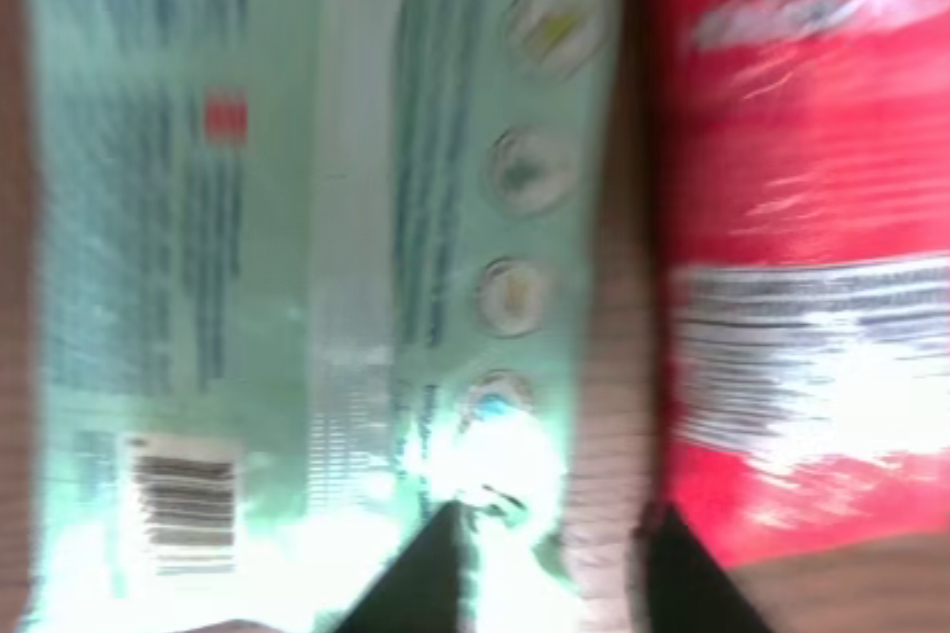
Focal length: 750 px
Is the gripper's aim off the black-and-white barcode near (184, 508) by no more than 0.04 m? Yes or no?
no
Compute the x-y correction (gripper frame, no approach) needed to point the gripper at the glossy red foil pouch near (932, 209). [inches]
Shift 2.3 in right and 1.3 in up.
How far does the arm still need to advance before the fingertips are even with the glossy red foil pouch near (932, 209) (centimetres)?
The glossy red foil pouch near (932, 209): 3.3 cm.
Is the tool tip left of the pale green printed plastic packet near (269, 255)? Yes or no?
no
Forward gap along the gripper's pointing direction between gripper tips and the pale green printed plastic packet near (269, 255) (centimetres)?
Roughly 2.1 cm ahead of the tips.
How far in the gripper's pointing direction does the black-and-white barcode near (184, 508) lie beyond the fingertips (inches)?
Around 0.4 in to go.
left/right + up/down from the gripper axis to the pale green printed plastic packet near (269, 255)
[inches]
Move 1.4 in left and 1.2 in up.
